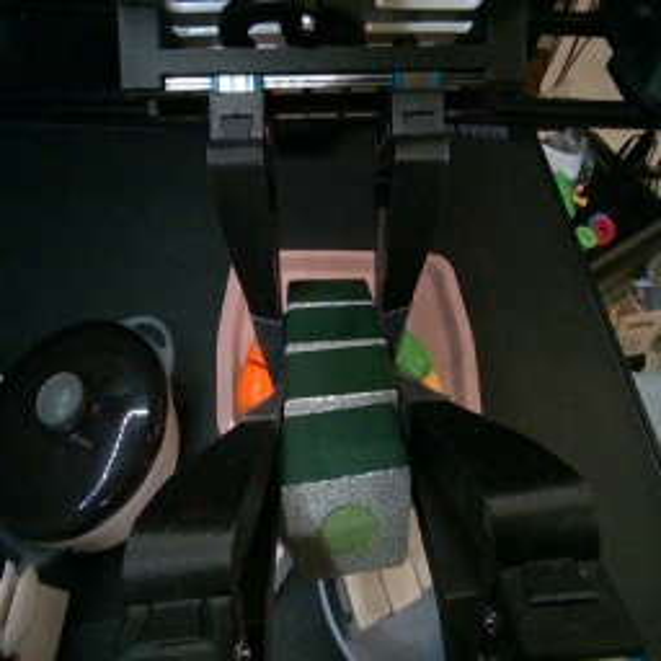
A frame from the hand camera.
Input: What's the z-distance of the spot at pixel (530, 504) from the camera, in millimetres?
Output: ~73 millimetres.
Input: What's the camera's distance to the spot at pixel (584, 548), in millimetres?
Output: ~73 millimetres.
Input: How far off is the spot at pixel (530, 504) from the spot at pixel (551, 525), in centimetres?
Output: ~0.4 centimetres.
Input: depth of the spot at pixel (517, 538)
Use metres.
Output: ~0.072 metres.
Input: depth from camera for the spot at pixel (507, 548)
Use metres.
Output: ~0.072 metres.
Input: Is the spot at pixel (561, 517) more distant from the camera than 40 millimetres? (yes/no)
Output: Yes.
